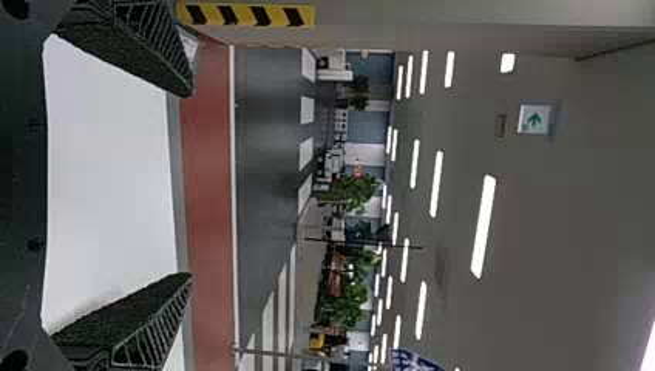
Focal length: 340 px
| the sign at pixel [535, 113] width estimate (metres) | 0.2 |
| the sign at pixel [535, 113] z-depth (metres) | 2.7 |
